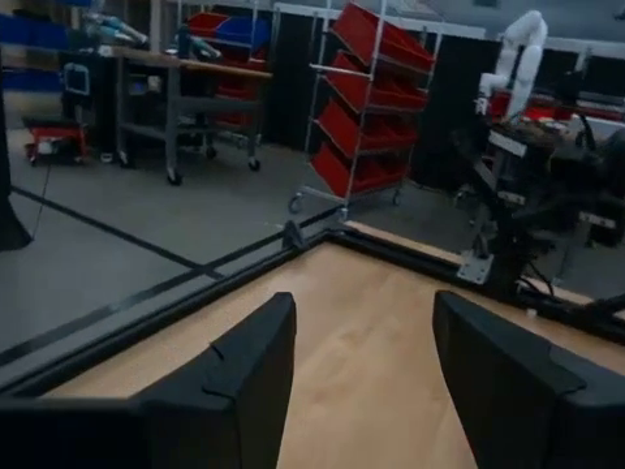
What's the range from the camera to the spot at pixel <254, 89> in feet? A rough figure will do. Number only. 14
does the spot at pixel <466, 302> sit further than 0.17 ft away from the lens yes
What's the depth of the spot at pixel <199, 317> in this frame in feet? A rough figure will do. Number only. 2
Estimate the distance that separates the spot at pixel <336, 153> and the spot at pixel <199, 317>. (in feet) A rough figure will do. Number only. 9
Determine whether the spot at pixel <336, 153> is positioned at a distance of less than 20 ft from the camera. yes
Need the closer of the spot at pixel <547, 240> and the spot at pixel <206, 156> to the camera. spot at pixel <547, 240>
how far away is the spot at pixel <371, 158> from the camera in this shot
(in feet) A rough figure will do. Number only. 11
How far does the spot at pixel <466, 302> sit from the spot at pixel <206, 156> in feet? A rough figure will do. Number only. 16
